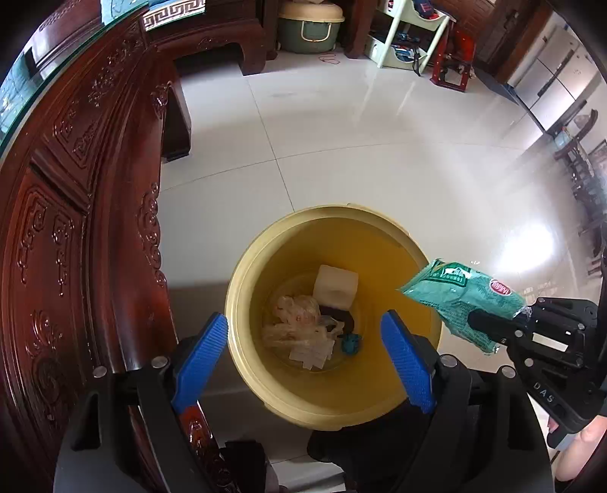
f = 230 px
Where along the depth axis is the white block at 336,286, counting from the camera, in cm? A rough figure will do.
46 cm
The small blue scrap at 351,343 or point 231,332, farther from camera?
the small blue scrap at 351,343
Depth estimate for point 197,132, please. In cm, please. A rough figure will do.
65 cm
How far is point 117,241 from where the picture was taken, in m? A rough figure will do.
0.18 m
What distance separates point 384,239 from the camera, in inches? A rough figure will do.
13 in
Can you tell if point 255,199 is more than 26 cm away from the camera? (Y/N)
Y
